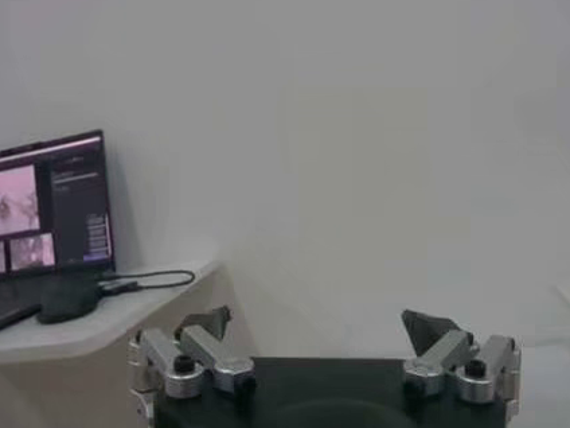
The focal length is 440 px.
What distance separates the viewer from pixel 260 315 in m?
0.785

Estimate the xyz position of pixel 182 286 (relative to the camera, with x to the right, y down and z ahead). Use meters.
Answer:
(-0.143, 0.100, 0.625)

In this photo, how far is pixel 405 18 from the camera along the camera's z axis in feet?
2.190

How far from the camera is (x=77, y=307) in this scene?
0.553 meters

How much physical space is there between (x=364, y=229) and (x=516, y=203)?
23.3cm

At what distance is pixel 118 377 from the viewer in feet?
2.891

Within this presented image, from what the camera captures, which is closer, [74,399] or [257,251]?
[257,251]

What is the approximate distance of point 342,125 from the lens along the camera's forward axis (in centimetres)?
71.0

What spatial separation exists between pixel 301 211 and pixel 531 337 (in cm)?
41.0

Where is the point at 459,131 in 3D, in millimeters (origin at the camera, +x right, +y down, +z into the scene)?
(267, -126, 665)

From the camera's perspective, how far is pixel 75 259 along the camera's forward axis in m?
0.798

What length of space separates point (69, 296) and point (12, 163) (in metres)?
0.415

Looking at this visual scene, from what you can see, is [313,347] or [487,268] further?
[313,347]

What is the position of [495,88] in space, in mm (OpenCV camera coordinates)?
(315, -188, 645)

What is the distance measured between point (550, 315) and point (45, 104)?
95.4 cm

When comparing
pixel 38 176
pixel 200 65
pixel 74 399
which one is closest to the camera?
pixel 200 65

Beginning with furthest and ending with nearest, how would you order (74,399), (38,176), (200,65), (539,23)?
(74,399), (38,176), (200,65), (539,23)

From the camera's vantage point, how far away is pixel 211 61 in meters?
0.755

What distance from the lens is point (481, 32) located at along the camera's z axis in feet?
2.107

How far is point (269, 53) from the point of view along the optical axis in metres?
0.727

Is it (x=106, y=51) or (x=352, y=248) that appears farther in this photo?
(x=106, y=51)

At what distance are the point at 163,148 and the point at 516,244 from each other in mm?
609

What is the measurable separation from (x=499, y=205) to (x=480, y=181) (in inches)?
1.83
